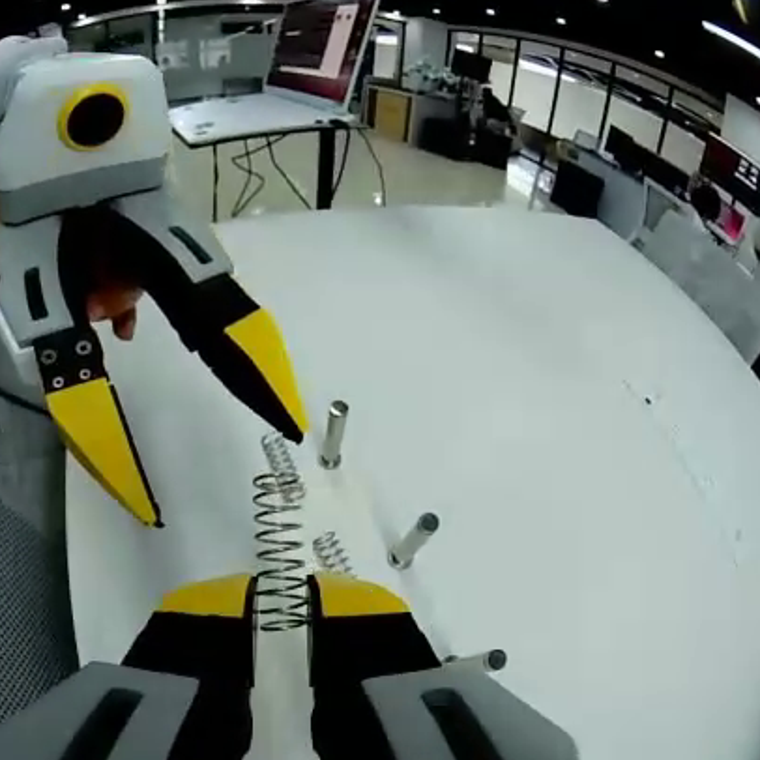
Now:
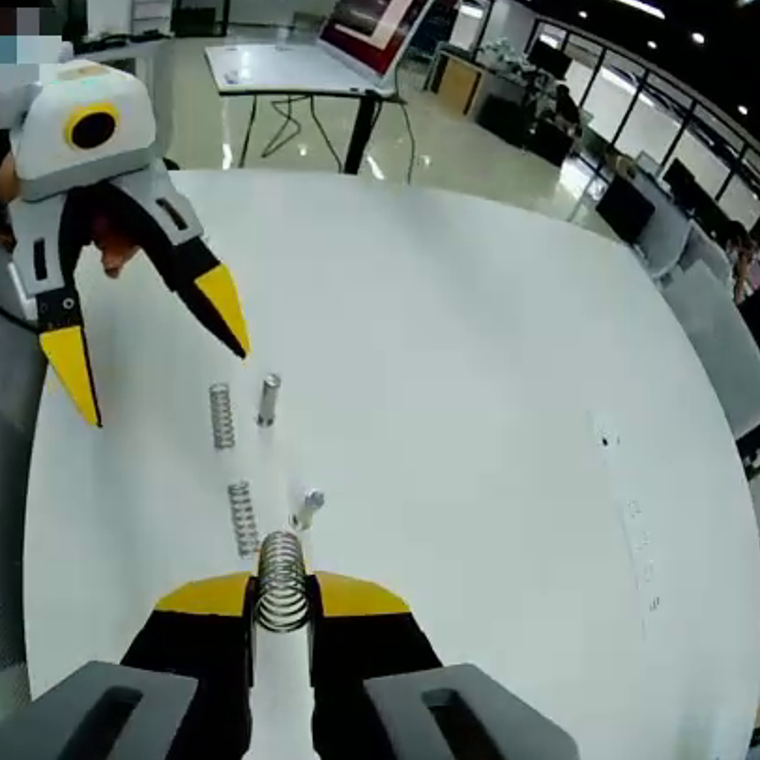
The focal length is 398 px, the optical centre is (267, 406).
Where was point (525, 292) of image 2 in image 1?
[529, 281]
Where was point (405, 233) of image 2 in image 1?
[402, 251]
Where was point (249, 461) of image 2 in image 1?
[326, 508]
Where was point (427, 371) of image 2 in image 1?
[473, 375]
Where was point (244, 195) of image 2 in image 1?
[235, 246]
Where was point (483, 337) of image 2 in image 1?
[510, 331]
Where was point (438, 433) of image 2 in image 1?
[505, 432]
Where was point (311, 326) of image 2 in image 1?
[346, 356]
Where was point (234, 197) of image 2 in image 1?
[226, 249]
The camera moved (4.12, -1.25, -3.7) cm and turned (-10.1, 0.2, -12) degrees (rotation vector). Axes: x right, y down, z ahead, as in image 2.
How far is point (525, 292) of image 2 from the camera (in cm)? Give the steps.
Same point in image 1: (529, 281)
Lens distortion: too large to triangulate
Depth: about 45.7 cm
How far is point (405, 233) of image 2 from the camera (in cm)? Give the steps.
Same point in image 1: (402, 251)
Lens distortion: too large to triangulate
Depth: about 48.6 cm
